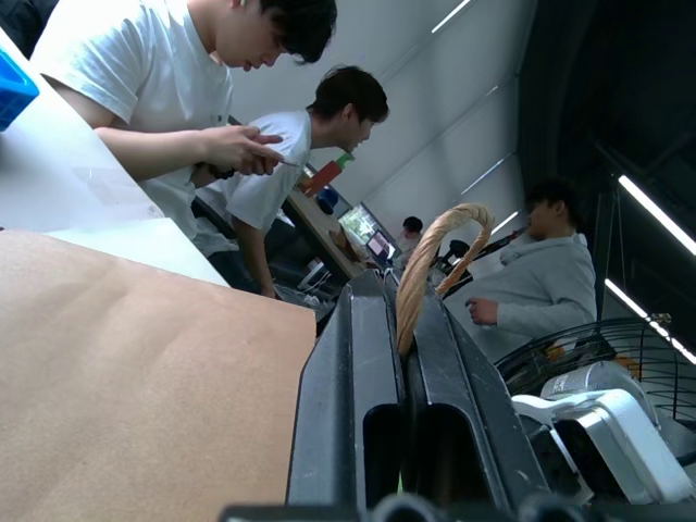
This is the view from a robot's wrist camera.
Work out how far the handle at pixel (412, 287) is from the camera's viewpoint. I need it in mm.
72
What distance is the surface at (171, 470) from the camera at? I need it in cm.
18.2
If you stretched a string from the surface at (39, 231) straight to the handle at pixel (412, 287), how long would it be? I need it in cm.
39.7
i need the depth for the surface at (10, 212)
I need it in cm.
34.4
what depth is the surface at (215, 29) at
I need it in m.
0.839
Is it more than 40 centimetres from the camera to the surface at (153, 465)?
No
